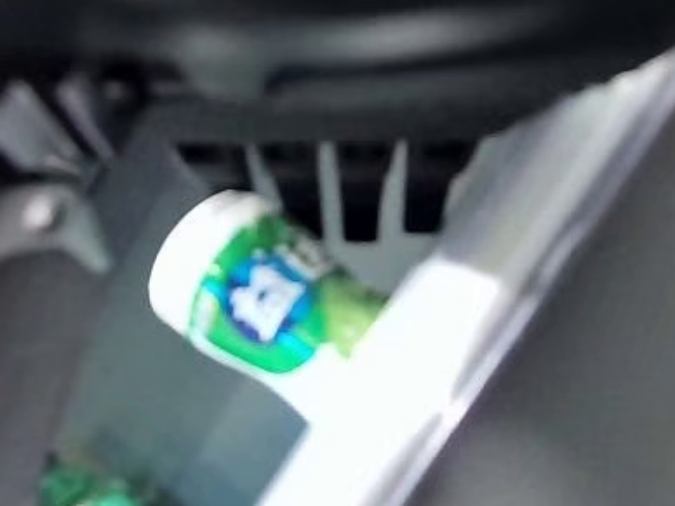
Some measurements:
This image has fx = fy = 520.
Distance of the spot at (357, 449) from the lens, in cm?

It's roughly 12.2cm from the lens.

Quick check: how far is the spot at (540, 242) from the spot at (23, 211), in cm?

Estimated: 9.6cm.

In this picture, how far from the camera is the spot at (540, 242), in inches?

Its depth is about 4.5in.

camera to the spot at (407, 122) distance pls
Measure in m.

Its depth is about 0.075m.

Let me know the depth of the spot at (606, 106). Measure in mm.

The spot at (606, 106) sits about 111mm away.

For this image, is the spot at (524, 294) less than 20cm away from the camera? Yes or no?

yes

